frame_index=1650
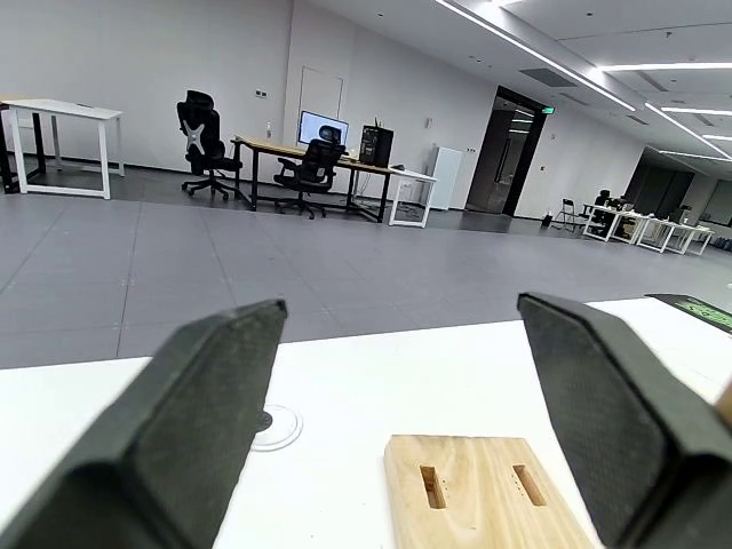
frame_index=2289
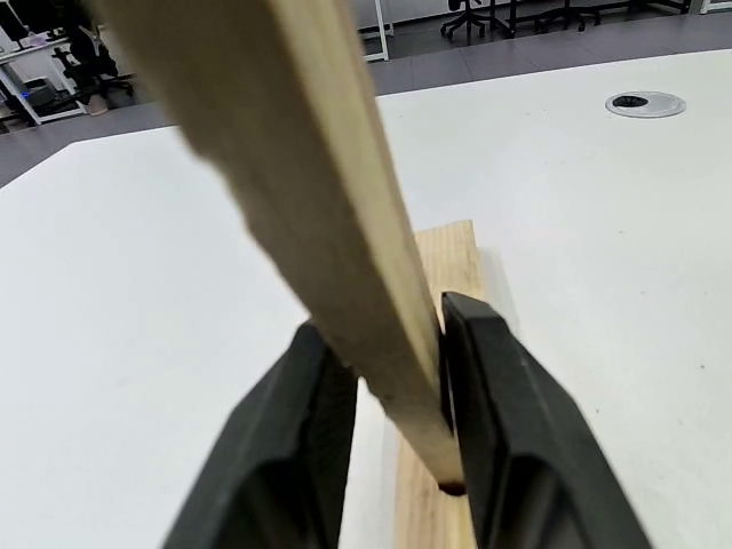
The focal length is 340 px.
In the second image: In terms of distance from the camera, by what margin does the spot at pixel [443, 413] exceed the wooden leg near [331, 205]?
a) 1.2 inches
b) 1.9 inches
a

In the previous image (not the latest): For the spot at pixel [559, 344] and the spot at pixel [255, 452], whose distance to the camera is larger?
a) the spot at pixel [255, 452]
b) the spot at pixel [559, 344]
a

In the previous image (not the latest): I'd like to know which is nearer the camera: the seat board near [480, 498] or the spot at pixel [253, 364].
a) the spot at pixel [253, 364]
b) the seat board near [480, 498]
a

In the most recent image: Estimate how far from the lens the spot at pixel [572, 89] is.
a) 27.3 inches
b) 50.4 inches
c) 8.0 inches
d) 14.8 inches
d

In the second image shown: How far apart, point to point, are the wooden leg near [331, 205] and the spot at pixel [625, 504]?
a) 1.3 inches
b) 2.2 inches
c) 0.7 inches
b

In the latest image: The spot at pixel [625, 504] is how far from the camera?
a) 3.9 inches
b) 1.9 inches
b

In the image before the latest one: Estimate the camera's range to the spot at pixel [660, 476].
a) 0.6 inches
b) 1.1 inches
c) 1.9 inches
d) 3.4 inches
c

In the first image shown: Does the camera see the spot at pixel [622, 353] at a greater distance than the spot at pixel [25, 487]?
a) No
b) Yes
a

